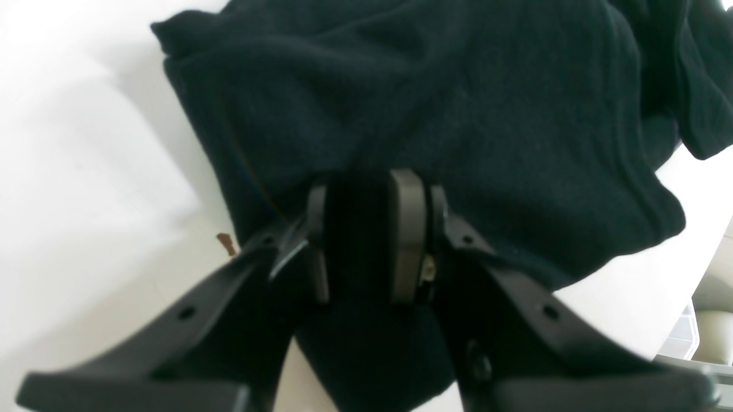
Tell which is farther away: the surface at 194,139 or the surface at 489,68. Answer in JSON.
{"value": "surface at 489,68"}
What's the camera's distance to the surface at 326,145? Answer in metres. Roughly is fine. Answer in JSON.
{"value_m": 0.11}
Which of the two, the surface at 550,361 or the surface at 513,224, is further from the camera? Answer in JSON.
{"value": "surface at 513,224"}
